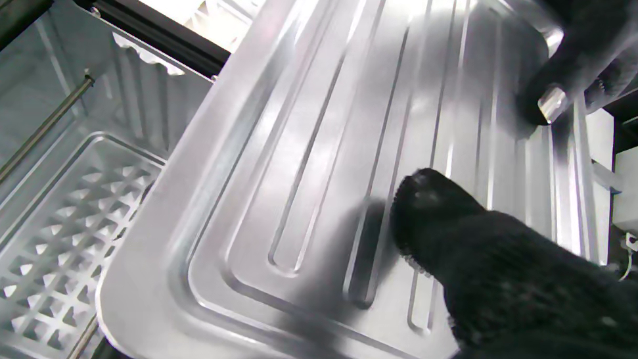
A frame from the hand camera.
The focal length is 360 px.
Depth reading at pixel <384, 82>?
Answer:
13.3 cm
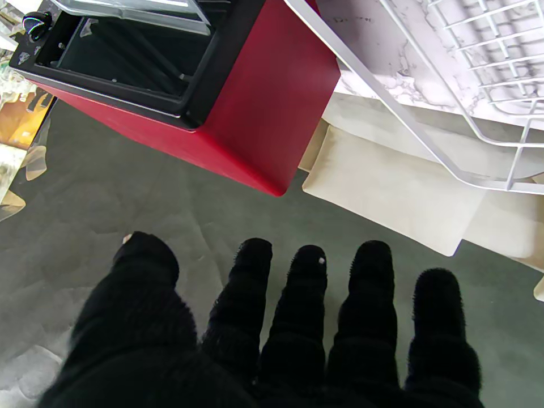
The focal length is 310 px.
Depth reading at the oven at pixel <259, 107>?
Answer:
28.7 cm
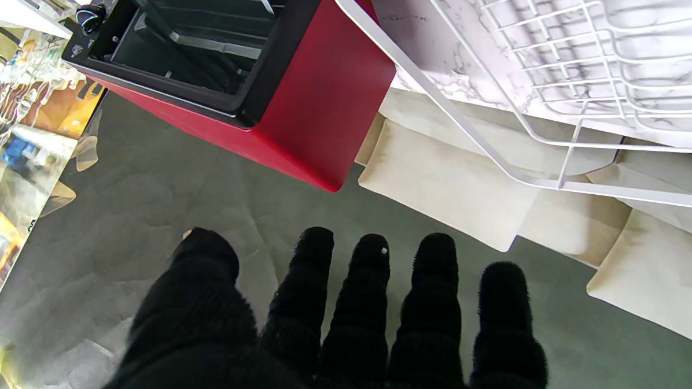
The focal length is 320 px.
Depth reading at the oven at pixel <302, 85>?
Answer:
27.3 cm
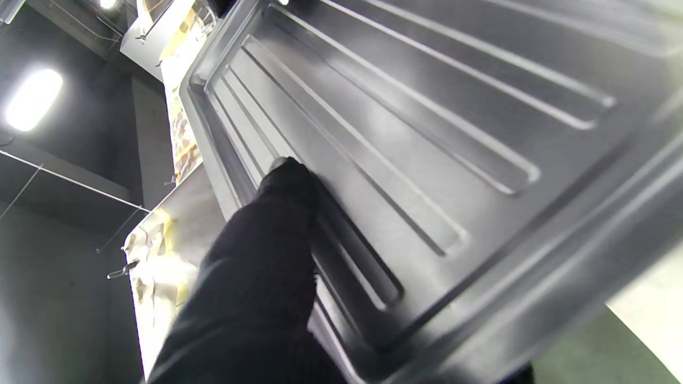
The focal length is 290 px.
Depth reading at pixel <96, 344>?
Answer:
255.5 cm
